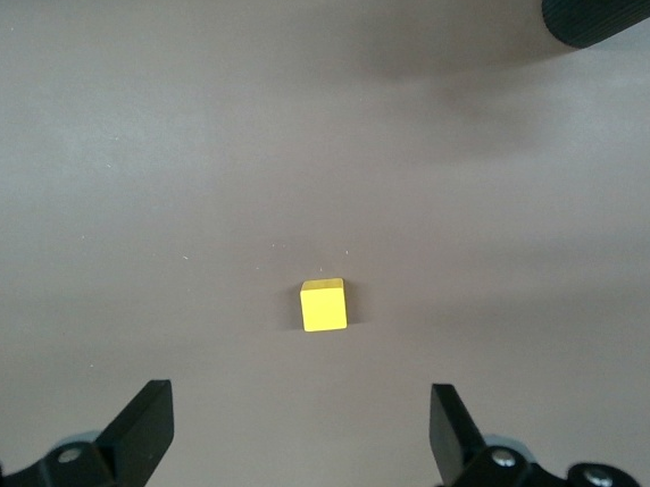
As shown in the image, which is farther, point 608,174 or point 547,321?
point 547,321

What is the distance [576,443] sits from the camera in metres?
0.571

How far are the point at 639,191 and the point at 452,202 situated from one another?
222 millimetres

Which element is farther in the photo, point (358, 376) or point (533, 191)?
point (358, 376)

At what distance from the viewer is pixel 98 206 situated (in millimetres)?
540

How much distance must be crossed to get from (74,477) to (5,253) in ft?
1.877

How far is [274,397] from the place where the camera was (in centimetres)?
57.6

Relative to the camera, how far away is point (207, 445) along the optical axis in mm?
592

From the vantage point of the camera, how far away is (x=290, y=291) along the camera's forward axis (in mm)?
550

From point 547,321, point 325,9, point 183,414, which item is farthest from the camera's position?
point 183,414

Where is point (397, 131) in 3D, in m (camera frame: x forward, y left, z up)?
(0.510, -0.085, 0.132)

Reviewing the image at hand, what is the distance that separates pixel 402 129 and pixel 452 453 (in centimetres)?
43.7

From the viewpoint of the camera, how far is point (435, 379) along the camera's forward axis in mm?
563

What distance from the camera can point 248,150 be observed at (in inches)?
20.52

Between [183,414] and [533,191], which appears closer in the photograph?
[533,191]

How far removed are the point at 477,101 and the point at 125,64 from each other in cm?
41.2

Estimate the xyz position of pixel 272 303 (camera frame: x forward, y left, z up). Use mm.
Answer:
(554, 66, -75)

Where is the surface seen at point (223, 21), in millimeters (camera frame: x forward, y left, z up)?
(496, 116, 254)

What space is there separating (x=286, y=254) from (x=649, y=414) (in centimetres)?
51.1

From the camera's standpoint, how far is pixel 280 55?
0.501 m

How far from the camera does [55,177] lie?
0.536m

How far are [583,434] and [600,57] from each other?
0.470 m

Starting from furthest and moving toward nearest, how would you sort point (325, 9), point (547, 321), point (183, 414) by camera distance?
point (183, 414) → point (547, 321) → point (325, 9)
